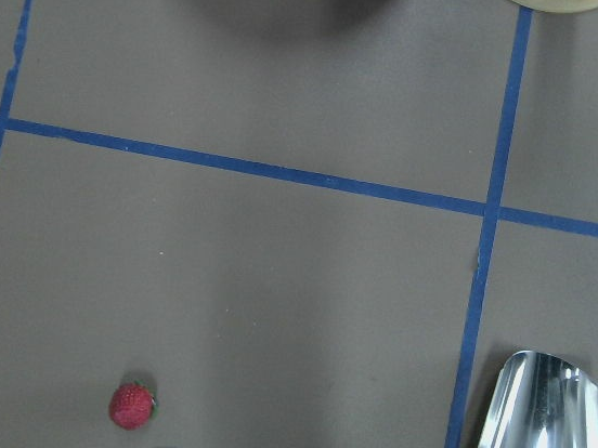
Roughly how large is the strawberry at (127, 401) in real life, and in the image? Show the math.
Physical span ≈ 3.2 cm
Edge pixels: (116, 391), (147, 421)
Span in pixels = √((147 − 116)² + (421 − 391)²) = 43 px
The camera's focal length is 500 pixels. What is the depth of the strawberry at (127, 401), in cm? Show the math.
Distance = focal length × physical span ÷ span in pixels = 500 × 3.2 ÷ 43 = 37.2 cm
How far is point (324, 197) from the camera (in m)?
0.39
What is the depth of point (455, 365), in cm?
36.5
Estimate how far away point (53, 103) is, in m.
0.41
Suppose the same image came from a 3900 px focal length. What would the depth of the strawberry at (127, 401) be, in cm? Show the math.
Distance = focal length × physical span ÷ span in pixels = 3900 × 3.2 ÷ 43 = 290.2 cm
